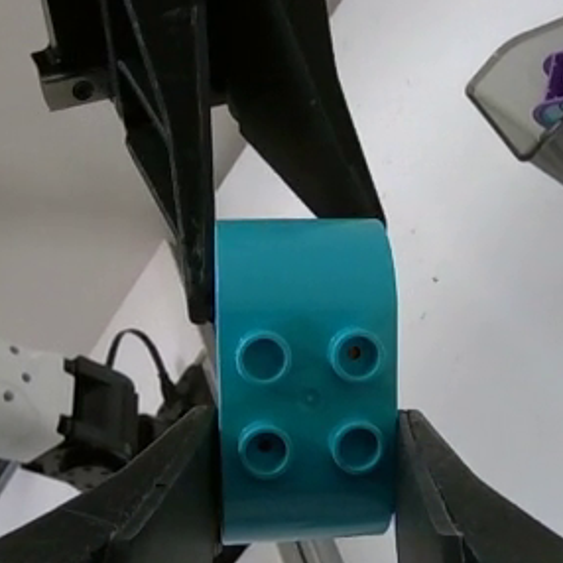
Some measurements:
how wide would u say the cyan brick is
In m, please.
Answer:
0.031 m
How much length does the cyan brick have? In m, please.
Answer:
0.058 m
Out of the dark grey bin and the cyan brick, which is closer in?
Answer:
the cyan brick
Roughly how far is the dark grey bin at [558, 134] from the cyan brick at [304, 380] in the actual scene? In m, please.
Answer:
0.293 m
